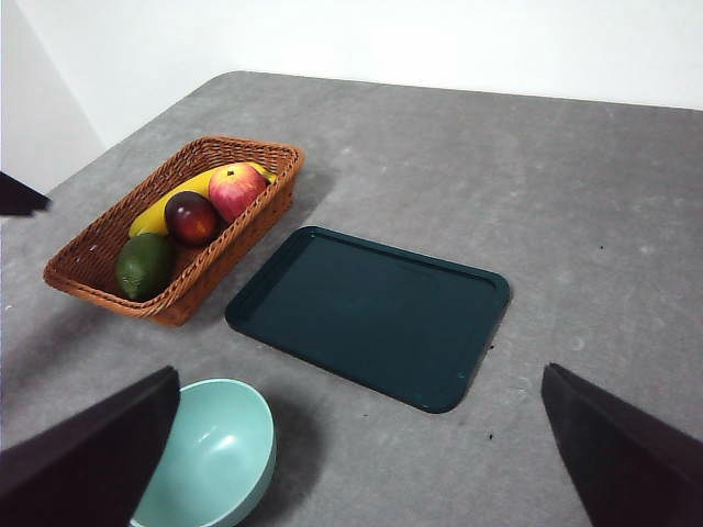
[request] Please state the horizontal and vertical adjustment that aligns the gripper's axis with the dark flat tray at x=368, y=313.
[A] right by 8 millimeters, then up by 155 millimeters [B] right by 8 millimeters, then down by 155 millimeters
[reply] [B]
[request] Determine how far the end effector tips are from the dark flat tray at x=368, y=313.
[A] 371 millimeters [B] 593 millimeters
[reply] [A]
